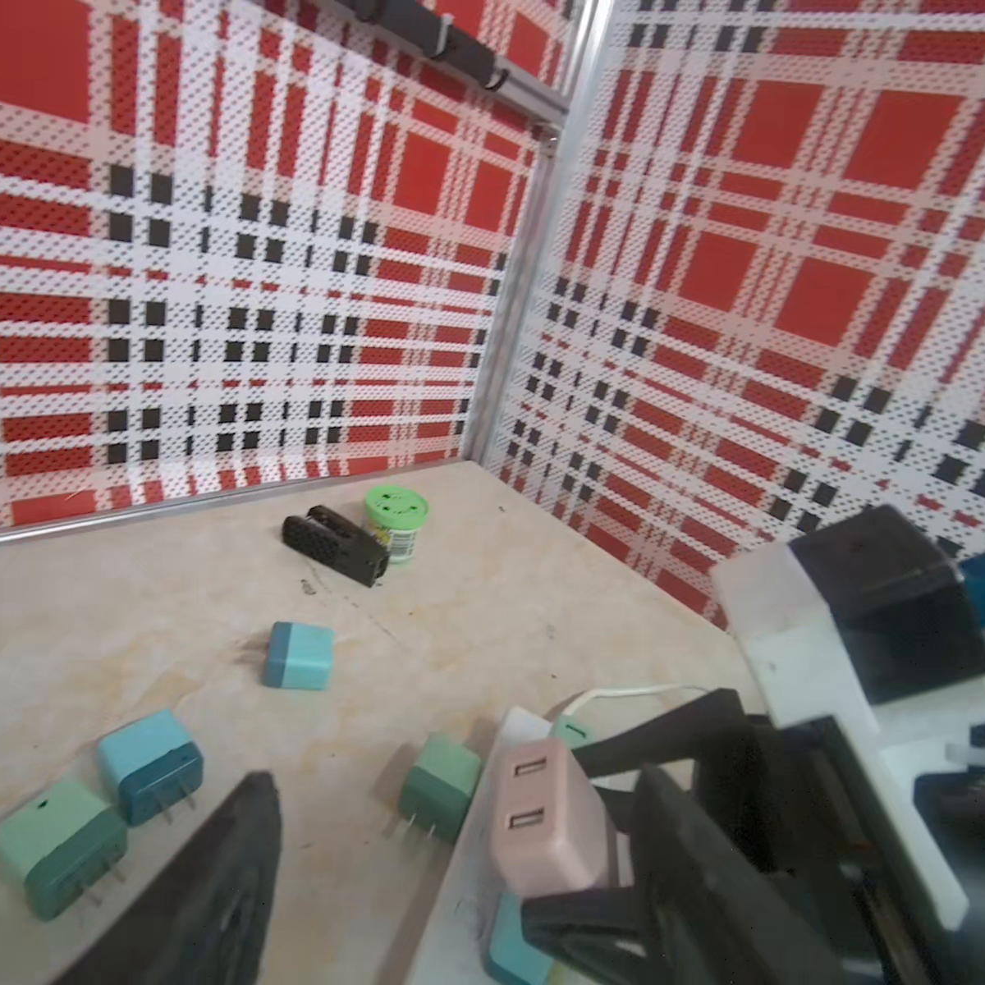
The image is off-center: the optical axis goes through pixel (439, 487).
Q: Using the camera's axis convention (x right, y down, z forward), give the vector in mm that goes from the gripper's fingertips to the teal adapter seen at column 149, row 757.
A: (-168, 89, 212)
